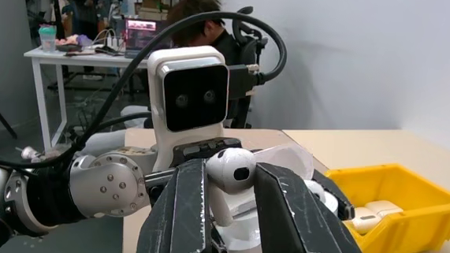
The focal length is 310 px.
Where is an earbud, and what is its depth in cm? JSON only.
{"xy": [230, 169], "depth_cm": 9.5}
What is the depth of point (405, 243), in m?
0.369
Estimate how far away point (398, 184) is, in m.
0.469
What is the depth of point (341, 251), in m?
0.061
